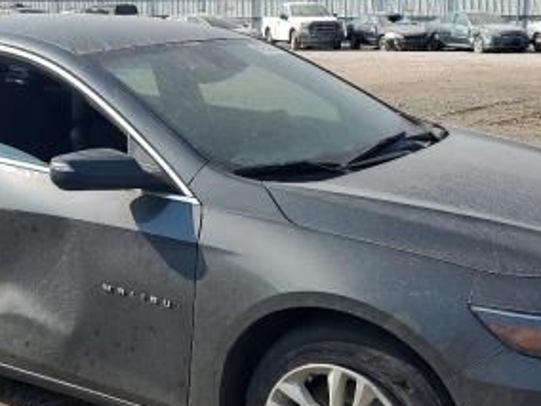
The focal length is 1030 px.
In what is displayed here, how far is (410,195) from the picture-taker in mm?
3480

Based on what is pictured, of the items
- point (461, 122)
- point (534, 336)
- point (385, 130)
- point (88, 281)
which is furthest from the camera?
point (461, 122)

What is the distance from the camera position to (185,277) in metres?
3.44

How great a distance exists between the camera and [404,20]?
147ft

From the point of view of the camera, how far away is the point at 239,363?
3.44 metres

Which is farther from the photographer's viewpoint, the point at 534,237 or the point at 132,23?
the point at 132,23

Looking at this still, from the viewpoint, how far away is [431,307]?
10.1ft

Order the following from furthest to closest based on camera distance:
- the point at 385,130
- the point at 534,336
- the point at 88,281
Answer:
the point at 385,130
the point at 88,281
the point at 534,336

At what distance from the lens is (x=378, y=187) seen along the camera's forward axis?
3528mm

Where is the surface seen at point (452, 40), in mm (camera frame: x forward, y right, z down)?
(39845, 6974, -6224)

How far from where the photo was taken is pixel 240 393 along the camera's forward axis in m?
3.51

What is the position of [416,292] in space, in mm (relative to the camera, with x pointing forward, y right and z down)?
(3090, 432, 266)

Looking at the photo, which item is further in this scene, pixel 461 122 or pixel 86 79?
pixel 461 122

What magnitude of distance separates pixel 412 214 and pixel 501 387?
2.04 feet

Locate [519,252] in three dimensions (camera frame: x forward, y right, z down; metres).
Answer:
(3.16, 0.75, 0.15)

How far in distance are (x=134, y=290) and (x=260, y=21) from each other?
43879 millimetres

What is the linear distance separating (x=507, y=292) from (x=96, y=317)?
1455 mm

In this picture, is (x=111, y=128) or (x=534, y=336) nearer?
(x=534, y=336)

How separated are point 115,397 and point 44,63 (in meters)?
1.31

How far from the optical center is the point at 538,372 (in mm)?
2980

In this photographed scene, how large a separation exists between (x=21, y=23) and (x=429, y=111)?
1181cm

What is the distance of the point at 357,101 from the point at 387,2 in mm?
48185

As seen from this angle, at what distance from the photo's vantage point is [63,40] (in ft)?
13.4
